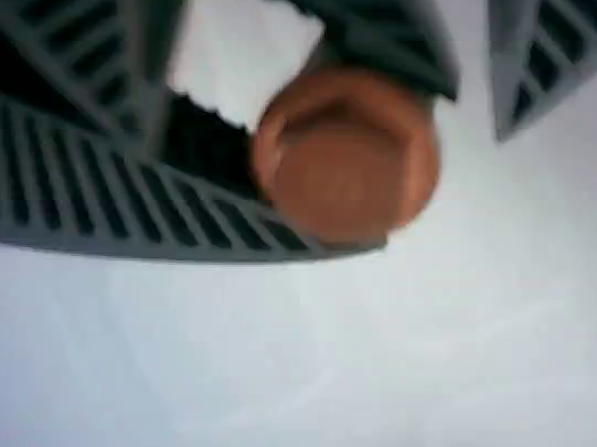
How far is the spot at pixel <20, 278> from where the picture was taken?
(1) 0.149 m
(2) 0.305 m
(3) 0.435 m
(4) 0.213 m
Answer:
4
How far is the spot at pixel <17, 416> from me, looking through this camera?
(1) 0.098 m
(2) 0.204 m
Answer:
2
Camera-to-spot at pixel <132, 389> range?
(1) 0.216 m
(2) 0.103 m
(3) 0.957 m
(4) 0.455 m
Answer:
1
